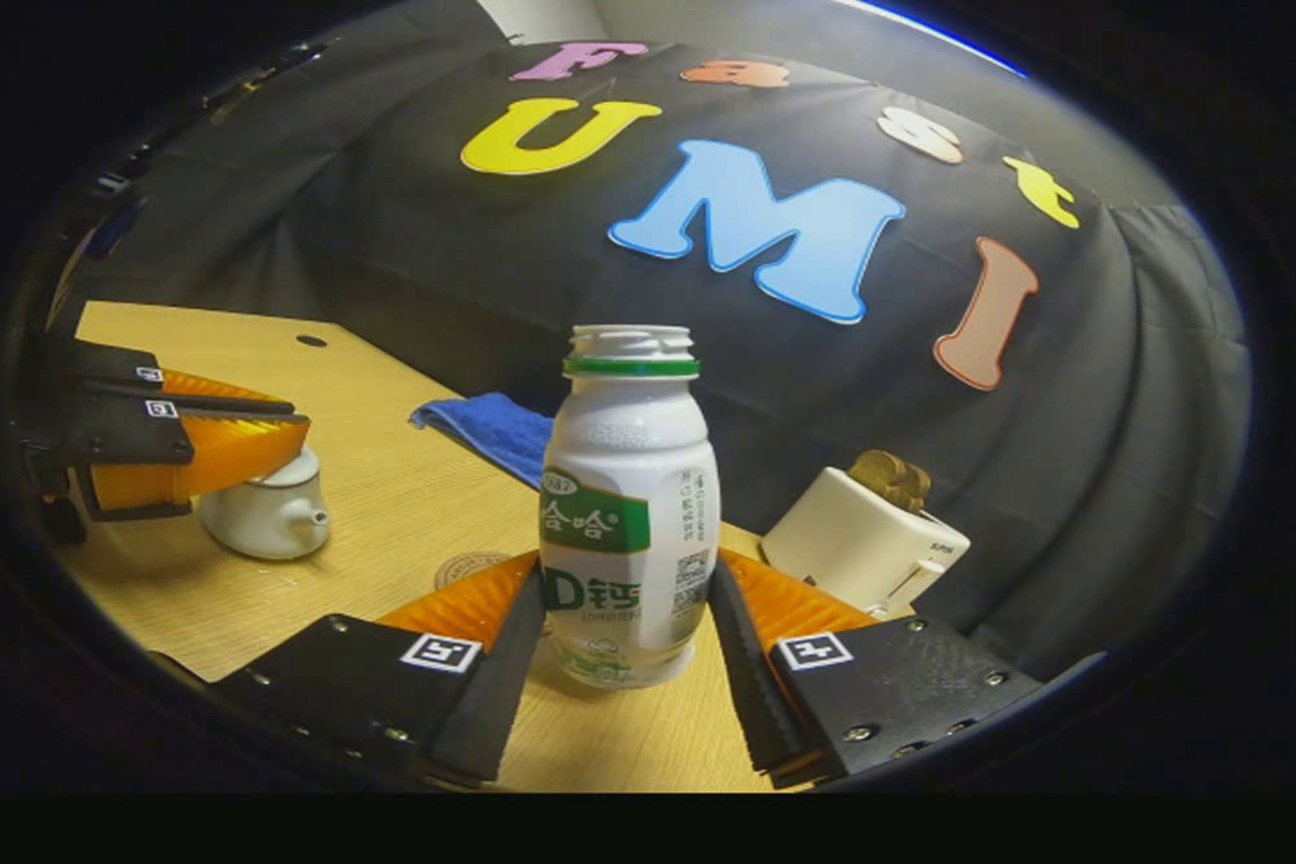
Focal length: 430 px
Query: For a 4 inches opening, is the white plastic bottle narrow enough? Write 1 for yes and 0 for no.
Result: 1
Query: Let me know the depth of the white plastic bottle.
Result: 4.4 inches.
